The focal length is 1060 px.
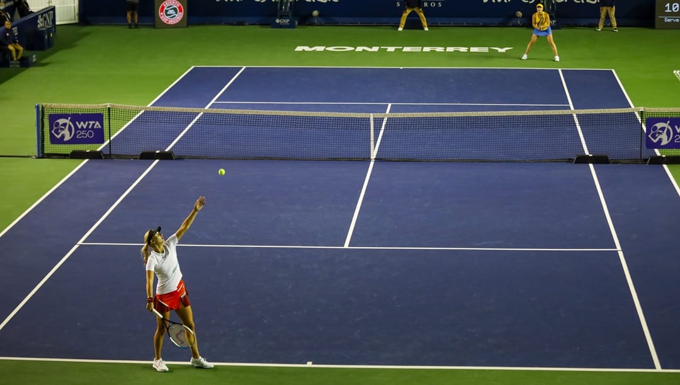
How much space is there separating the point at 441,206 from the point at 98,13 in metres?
23.2

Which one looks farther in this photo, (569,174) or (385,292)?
(569,174)

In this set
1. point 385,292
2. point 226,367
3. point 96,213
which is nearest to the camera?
point 226,367

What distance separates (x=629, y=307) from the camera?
15.0 metres

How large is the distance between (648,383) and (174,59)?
23161 mm

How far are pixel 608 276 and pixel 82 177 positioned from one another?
35.8ft

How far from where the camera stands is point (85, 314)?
49.3ft

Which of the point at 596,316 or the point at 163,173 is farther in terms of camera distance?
the point at 163,173

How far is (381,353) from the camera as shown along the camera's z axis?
45.0 feet

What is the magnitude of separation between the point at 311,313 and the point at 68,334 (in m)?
3.34

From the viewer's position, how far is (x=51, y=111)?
25.7 m

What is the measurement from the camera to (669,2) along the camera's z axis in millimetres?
36500

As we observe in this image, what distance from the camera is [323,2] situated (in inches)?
1510

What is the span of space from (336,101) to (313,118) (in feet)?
6.12

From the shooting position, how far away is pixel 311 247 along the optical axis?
17547 millimetres

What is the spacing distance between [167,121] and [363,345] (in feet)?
42.9

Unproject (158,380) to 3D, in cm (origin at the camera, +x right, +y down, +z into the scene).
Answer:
(-219, 227, 1285)

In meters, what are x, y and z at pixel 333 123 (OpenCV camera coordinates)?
(-0.16, -1.65, 25.45)

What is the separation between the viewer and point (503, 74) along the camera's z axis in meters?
30.7

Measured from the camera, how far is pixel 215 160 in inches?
896

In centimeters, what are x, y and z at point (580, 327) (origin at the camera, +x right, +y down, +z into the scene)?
(327, 184, 1440)

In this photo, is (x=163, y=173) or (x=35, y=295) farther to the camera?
(x=163, y=173)

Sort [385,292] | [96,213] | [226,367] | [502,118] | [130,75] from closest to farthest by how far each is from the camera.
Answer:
[226,367] → [385,292] → [96,213] → [502,118] → [130,75]
